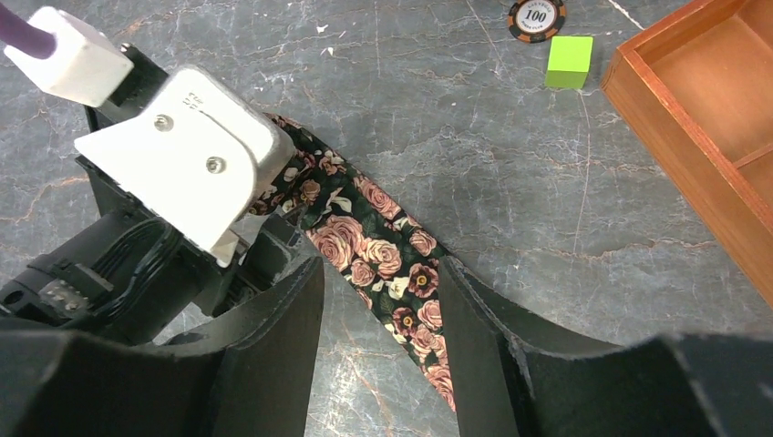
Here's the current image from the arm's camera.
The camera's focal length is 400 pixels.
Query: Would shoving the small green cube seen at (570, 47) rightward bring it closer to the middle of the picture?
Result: no
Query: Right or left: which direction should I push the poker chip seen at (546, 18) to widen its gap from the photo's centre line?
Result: right
